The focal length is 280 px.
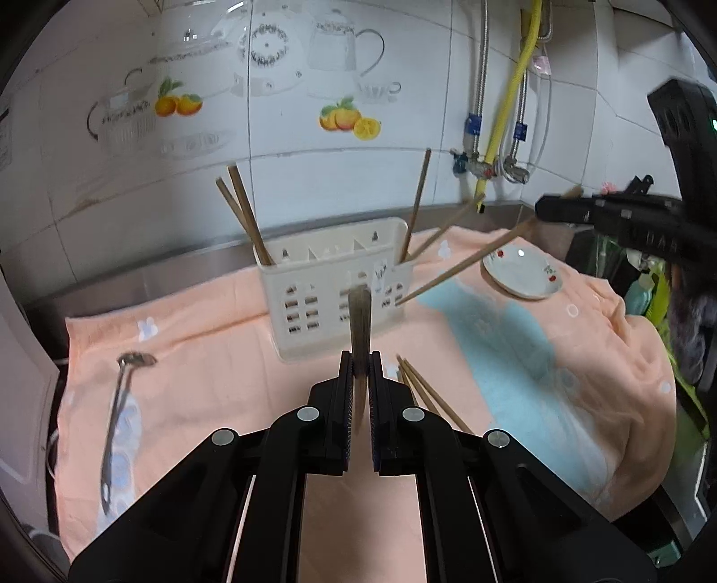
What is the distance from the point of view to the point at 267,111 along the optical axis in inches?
11.56

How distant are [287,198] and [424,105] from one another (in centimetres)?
27.8

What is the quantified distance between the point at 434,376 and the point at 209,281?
13.25 inches

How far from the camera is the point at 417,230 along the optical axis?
49.8cm

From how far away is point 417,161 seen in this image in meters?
0.442

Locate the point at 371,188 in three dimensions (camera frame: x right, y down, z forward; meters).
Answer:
(0.017, -0.167, 0.436)

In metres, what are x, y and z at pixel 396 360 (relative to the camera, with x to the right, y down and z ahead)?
(0.047, 0.093, 0.353)

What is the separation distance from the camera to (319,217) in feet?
1.390

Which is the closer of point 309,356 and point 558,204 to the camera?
point 558,204

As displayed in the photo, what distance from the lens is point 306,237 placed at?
0.320 metres

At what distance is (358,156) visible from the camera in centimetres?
39.2

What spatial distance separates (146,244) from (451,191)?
553 millimetres

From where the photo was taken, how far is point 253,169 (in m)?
0.333

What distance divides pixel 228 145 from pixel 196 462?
1.190ft

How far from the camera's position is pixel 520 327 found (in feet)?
1.339

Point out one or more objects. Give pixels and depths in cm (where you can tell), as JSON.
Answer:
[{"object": "metal spoon", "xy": [119, 404]}, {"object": "yellow hose", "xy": [493, 153], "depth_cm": 47.6}, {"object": "peach towel", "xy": [215, 359], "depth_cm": 32.5}, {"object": "cream utensil holder", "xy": [336, 287], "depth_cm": 30.2}, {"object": "brown chopstick", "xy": [360, 314]}]

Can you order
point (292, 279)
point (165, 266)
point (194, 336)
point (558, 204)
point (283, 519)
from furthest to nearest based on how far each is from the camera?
point (194, 336) > point (165, 266) > point (292, 279) > point (558, 204) > point (283, 519)

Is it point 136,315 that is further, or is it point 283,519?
point 136,315
